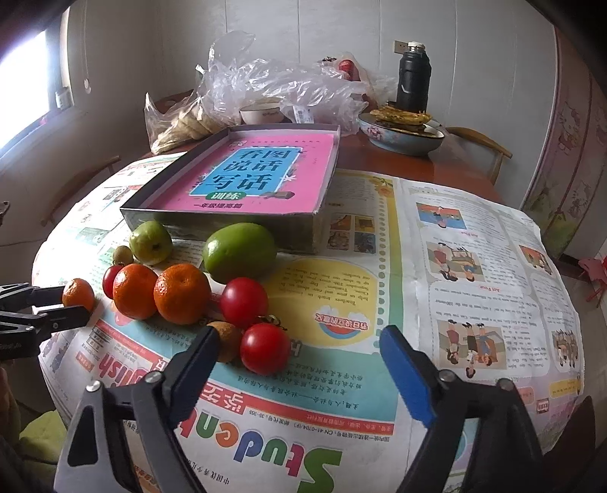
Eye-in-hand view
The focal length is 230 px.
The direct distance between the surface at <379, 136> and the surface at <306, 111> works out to fifteen centimetres.
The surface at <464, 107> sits seventy-nine centimetres from the camera.
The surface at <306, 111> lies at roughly thirty-eight centimetres from the camera.
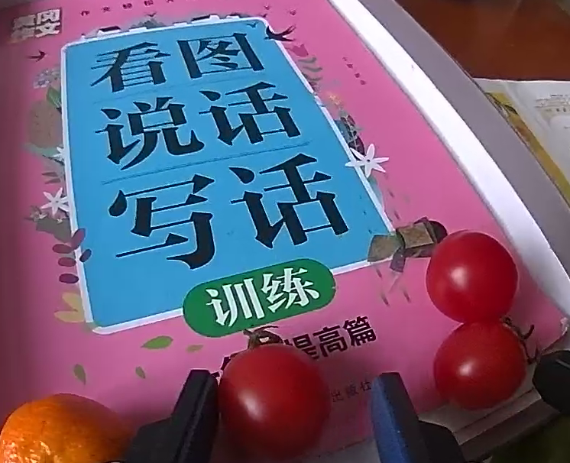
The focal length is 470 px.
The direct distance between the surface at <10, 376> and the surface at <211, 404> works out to seven centimetres.
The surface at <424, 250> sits eighteen centimetres from the camera.
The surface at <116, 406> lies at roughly thirteen centimetres from the camera.
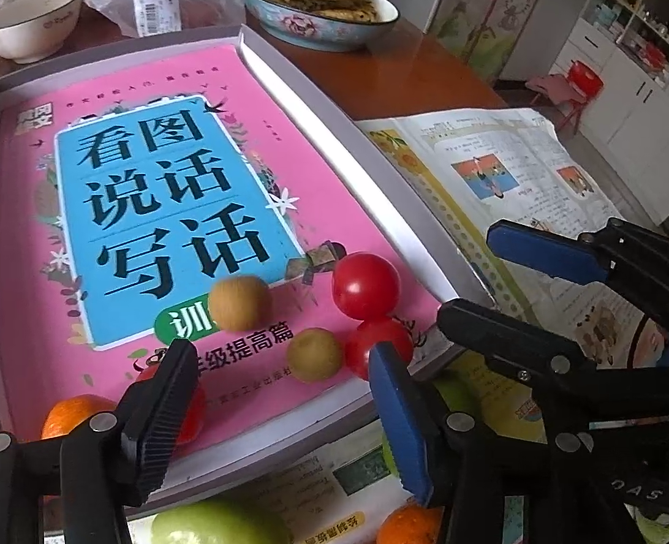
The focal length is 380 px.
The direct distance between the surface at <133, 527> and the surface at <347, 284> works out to fourteen centimetres.
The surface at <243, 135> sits twenty-four centimetres from the camera.
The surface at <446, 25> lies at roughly one hundred forty-nine centimetres from the camera.
